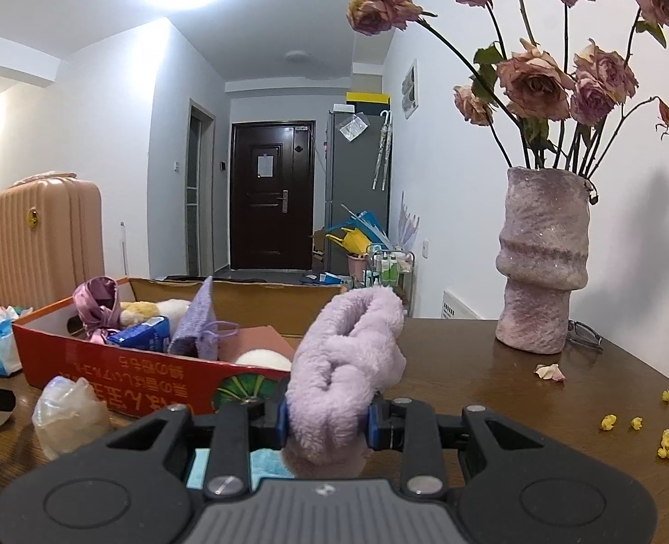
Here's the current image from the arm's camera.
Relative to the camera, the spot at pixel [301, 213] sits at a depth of 4.61 metres.
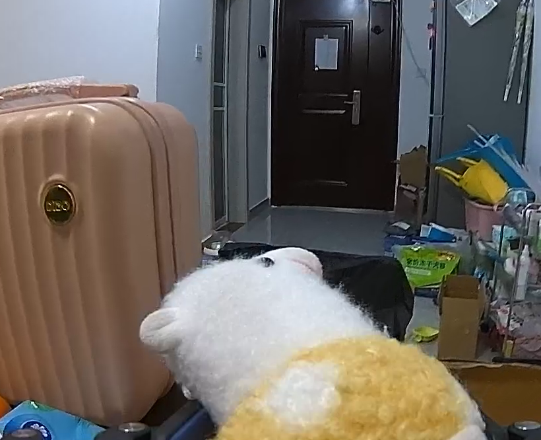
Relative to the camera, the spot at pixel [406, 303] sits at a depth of 1.01 metres.
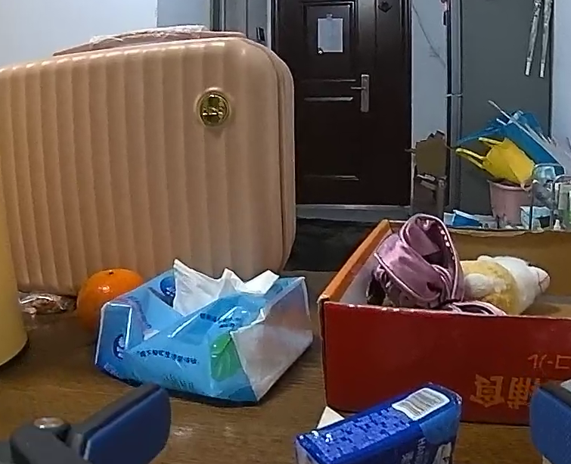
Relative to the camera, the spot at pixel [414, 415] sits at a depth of 0.22 metres.
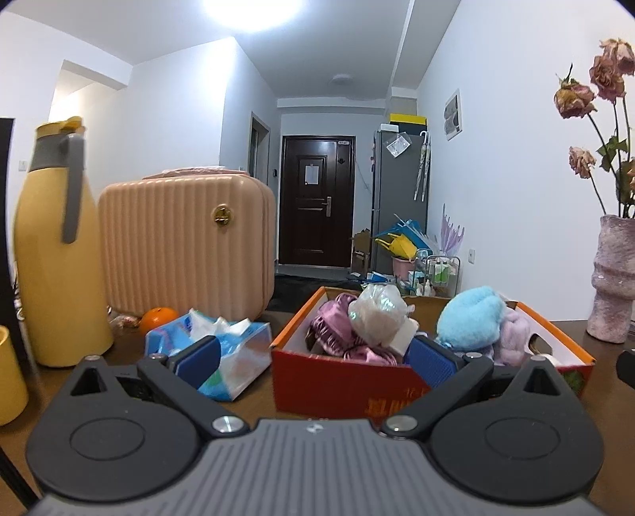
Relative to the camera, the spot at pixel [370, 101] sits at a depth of 3.98 metres.
